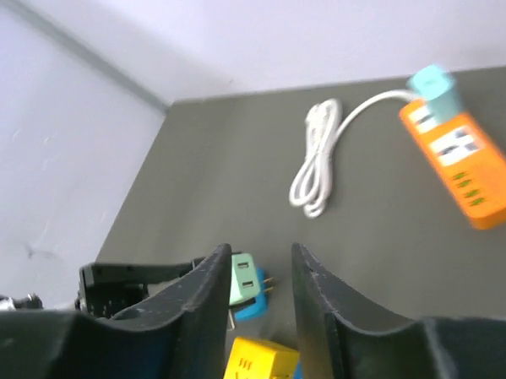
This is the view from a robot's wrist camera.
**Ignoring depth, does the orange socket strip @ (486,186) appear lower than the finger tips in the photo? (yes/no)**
No.

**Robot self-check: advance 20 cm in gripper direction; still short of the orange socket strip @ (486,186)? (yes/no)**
No.

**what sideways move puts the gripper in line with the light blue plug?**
Right 16 cm.

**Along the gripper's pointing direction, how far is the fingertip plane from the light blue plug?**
About 21 cm.

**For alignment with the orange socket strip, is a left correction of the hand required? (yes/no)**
No.

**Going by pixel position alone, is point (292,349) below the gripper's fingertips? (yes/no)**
Yes.

